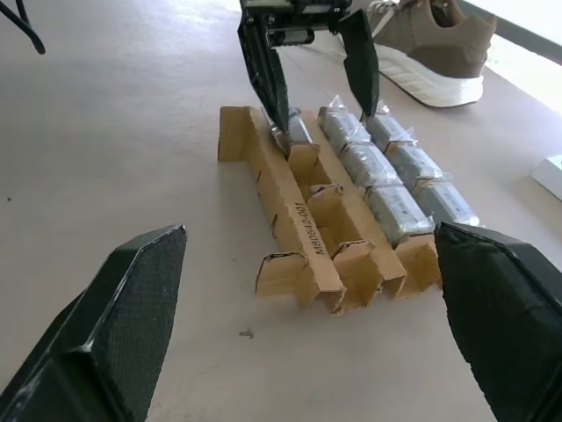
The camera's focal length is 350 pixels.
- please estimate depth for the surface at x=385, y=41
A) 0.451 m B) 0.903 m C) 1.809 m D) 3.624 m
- A
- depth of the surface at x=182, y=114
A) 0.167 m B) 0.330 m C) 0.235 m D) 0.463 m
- B
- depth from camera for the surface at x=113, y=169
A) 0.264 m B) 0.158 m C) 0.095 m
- A
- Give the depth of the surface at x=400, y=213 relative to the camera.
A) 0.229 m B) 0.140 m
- A
